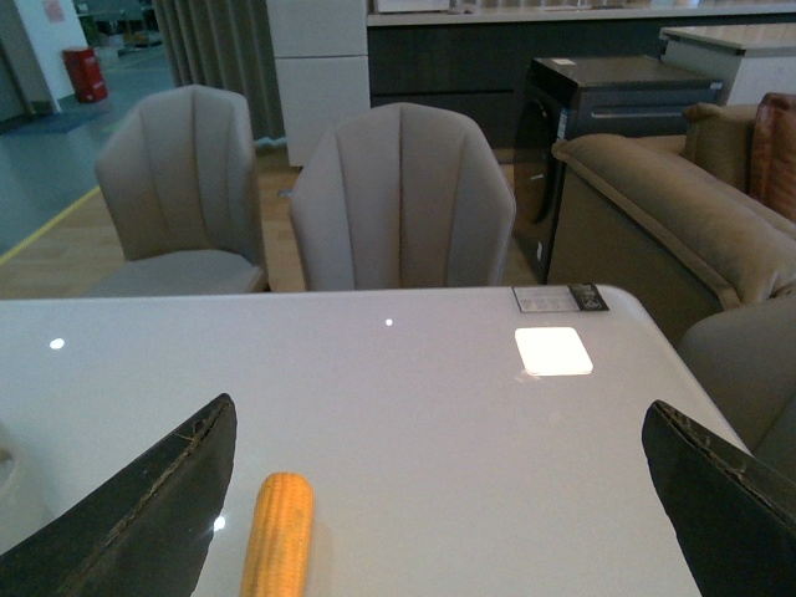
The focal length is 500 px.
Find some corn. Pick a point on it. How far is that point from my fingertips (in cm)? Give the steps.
Where the fingertips would meet: at (437, 415), depth ≈ 10.0 cm
Corn: at (277, 552), depth ≈ 37.3 cm
Forward = object depth - fingertip depth = 37.3 - 10.0 = 27.3 cm
Right of the fingertips ≈ -9.9 cm
Down from the fingertips ≈ 16.6 cm
Straight-line distance = sqrt(forward^2 + right^2 + down^2) = sqrt(27.3^2 + (-9.9)^2 + 16.6^2) = 33.4 cm
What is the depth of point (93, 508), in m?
0.068
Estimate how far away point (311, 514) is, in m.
0.427
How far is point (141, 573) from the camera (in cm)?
7.0
